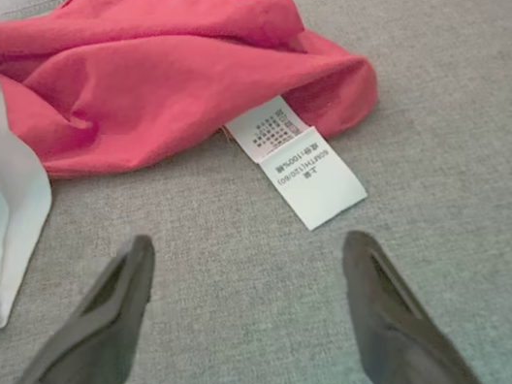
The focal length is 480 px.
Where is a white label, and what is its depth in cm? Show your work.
Pixel: (315, 182)
Endpoints: (285, 200), (340, 158)
Size in pixels = sqrt((340 - 285)^2 + (200 - 158)^2) = 69 px
Actual size ≈ 2.5 cm
Depth = focal length * actual size / size in pixels = 480 * 2.5 / 69 = 17.4 cm
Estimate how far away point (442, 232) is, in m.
0.154
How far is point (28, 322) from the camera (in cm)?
16.4
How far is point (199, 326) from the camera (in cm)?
15.0
